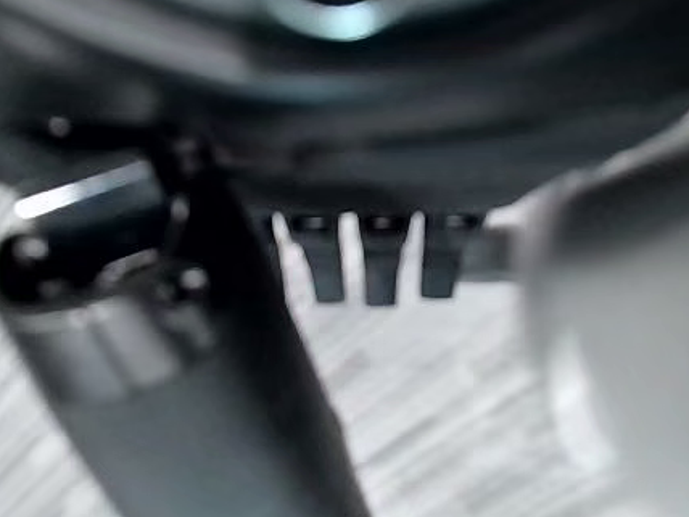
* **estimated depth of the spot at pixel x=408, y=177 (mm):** 69
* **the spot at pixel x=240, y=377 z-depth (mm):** 61
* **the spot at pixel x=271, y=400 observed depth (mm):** 64
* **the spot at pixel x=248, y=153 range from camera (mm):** 64
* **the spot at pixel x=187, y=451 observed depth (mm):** 60
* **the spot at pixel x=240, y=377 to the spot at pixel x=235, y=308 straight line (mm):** 9
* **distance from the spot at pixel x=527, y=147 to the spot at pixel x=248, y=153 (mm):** 34
